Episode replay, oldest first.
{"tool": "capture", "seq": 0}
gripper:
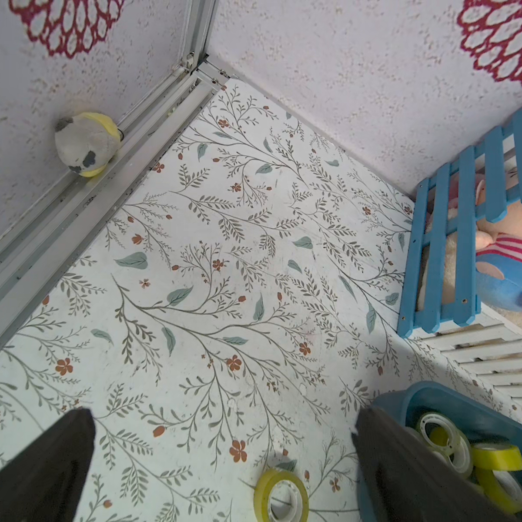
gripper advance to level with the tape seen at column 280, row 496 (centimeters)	8.9
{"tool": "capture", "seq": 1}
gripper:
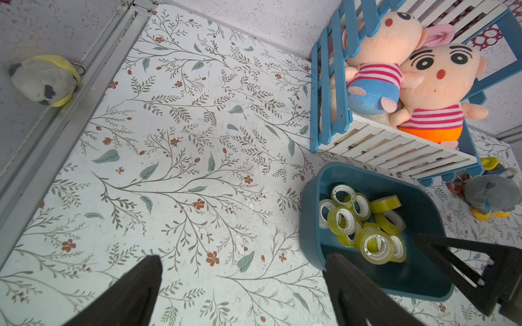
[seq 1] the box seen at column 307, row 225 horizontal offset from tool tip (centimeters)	right 9.3
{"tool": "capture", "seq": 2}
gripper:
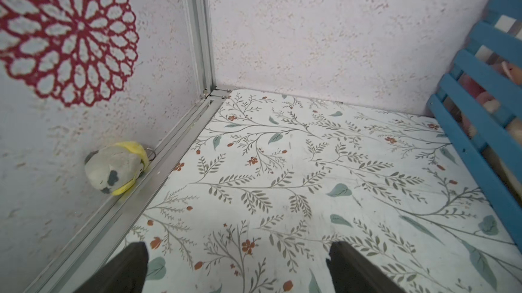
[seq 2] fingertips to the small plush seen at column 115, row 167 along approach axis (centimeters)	15.0
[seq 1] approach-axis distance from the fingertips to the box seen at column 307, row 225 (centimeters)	15.0
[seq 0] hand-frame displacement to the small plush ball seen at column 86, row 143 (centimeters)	left 16.1, up 4.9 and forward 27.9
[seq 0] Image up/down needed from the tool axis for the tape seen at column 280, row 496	down
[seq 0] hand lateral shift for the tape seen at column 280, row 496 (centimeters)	right 4.5
